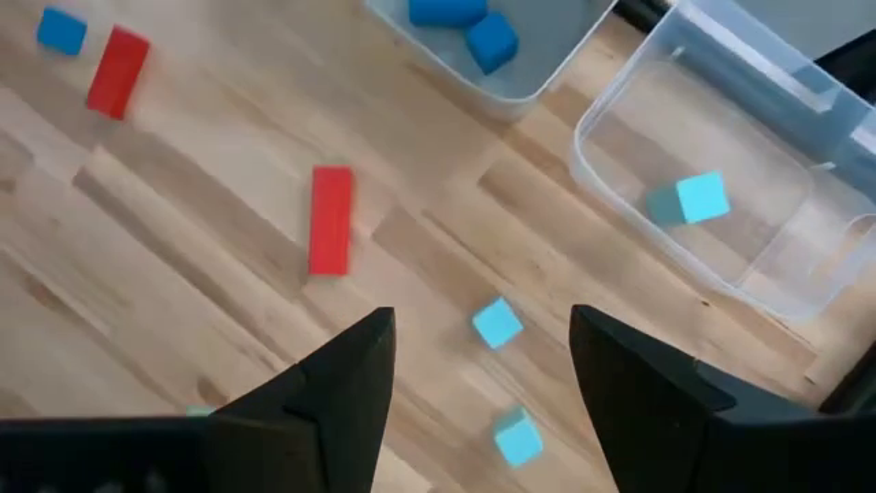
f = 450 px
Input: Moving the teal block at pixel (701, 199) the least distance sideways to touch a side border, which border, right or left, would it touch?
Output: right
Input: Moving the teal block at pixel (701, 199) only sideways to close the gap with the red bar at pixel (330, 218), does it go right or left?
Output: left
